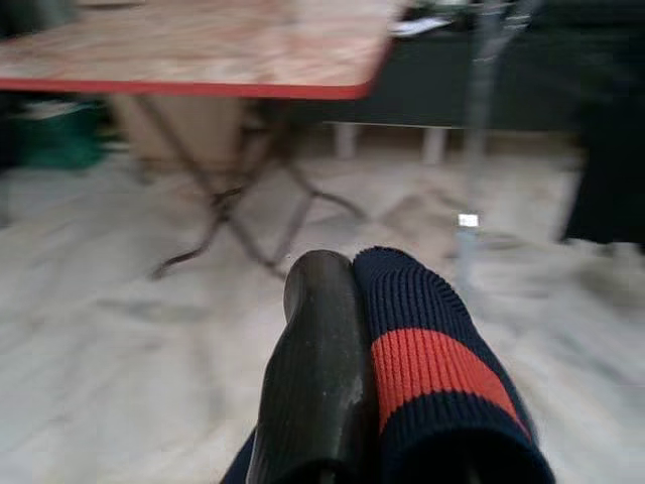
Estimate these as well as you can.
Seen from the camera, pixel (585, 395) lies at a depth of 921 mm.
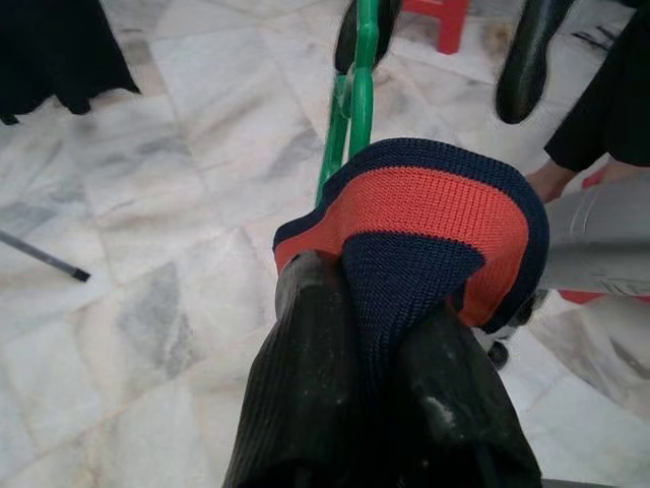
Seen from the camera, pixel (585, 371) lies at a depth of 842 mm.
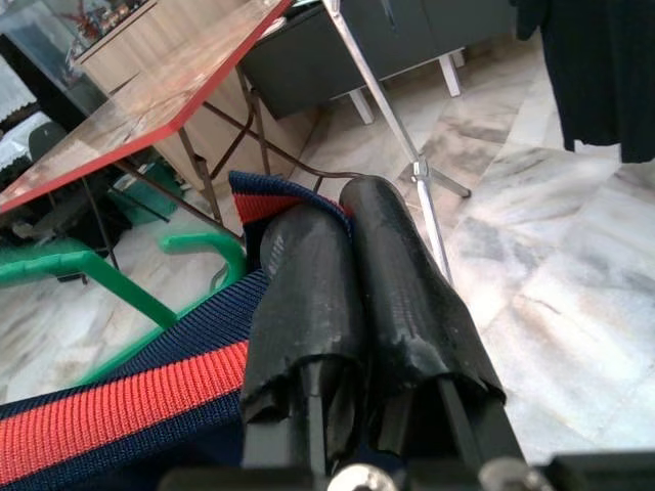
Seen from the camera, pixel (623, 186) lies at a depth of 970 mm.
